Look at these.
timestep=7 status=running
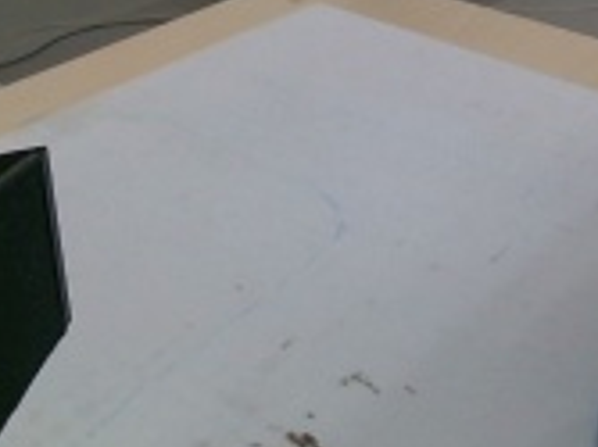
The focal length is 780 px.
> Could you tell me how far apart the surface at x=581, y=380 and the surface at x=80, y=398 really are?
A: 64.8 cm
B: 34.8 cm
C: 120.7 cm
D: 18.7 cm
D: 18.7 cm
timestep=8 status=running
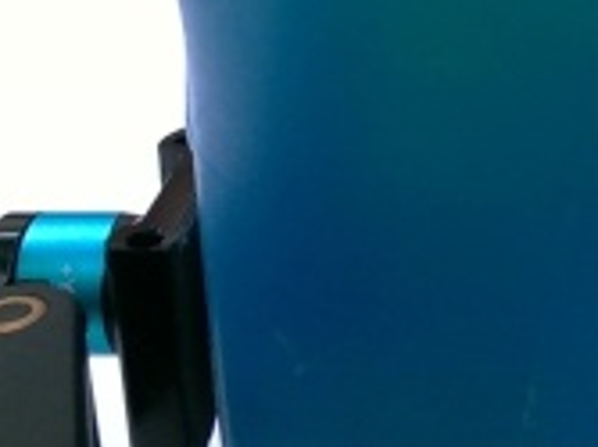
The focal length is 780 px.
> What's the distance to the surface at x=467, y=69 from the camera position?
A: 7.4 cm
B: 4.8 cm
B: 4.8 cm
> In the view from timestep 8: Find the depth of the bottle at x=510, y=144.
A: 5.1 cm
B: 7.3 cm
A: 5.1 cm
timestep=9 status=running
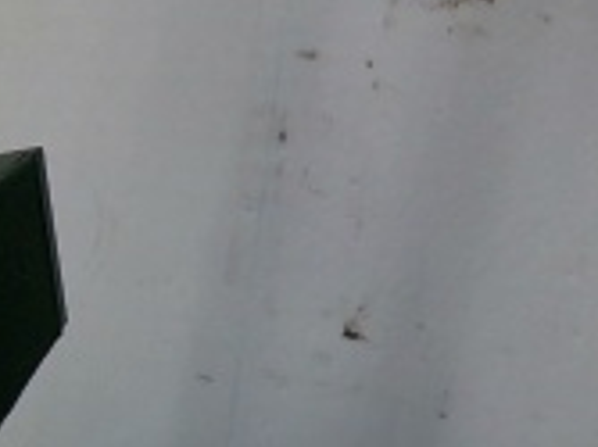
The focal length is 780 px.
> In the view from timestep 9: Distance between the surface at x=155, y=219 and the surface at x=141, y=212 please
0.6 cm
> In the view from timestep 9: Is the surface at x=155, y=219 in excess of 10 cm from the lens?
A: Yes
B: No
A: Yes
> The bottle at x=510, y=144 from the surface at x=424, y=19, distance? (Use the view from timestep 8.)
1.0 cm
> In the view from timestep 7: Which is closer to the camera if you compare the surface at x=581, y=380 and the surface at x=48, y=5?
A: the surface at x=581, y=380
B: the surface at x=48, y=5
A: the surface at x=581, y=380
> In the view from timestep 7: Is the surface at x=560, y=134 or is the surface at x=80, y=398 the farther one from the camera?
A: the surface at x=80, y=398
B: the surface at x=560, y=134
B: the surface at x=560, y=134
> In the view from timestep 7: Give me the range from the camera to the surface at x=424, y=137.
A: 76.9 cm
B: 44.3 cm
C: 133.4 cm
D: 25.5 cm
B: 44.3 cm
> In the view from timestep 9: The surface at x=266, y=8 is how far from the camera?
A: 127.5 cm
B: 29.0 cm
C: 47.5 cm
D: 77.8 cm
B: 29.0 cm
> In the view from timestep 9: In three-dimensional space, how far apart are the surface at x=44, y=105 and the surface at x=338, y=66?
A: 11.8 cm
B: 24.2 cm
A: 11.8 cm
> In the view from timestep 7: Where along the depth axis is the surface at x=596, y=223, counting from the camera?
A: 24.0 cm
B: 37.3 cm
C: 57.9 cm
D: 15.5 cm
B: 37.3 cm
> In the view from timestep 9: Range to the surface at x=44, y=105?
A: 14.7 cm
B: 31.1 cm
B: 31.1 cm
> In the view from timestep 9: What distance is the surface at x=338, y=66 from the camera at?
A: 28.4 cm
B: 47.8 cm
A: 28.4 cm
